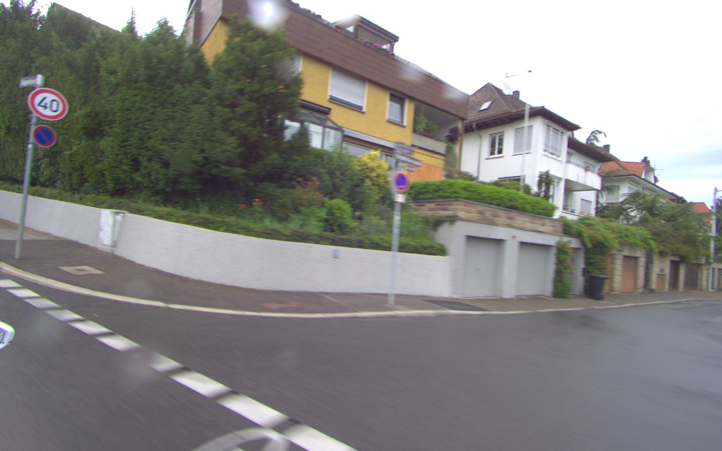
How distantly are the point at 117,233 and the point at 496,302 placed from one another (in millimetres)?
10980

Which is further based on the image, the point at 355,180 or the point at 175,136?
the point at 355,180

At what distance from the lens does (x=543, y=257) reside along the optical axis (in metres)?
15.7

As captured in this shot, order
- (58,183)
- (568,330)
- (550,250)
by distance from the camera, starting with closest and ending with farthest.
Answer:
(568,330) < (58,183) < (550,250)

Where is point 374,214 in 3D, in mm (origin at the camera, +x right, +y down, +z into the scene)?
(384, -672, 11907)

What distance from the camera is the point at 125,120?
364 inches

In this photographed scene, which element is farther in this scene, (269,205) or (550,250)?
(550,250)

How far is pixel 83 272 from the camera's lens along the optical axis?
690 cm

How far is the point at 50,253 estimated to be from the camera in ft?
26.6

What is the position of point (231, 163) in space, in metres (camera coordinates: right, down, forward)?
(-3.10, -1.64, 8.74)

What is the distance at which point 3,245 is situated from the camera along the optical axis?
8.42 meters

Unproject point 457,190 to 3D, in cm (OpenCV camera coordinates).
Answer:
(317, -144, 1237)

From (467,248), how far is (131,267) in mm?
9737

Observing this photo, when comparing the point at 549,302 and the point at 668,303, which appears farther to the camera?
the point at 668,303

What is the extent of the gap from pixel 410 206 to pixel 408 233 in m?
2.21

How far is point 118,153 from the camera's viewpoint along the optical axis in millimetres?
9904

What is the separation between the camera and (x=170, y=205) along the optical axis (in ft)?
32.9

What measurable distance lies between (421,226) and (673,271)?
2486 cm

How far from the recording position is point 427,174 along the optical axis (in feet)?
64.4

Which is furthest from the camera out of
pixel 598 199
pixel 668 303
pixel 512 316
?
pixel 598 199

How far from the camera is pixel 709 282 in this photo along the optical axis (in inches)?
1215

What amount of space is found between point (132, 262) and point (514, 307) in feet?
34.4

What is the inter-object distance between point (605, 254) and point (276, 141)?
53.2 ft
